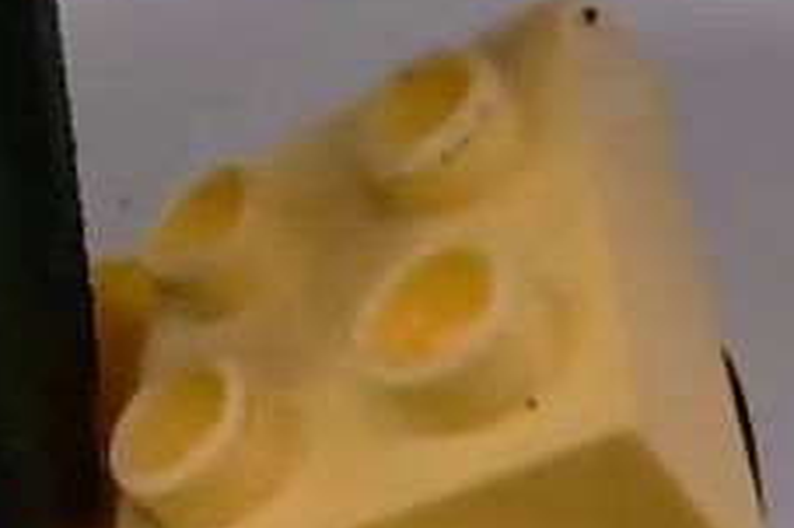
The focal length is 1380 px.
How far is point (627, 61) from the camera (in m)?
0.092
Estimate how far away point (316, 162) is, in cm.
8.8
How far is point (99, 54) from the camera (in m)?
0.173
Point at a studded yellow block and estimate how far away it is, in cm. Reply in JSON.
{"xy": [435, 389], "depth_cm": 6.9}
